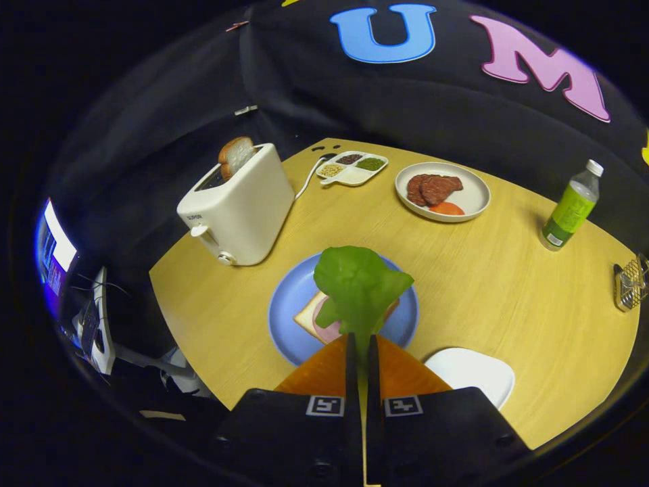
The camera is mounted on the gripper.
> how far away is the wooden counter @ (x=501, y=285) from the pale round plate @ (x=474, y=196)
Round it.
~24 centimetres
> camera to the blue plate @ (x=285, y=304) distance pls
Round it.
~31 centimetres
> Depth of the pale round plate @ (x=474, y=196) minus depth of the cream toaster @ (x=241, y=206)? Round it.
~7 centimetres
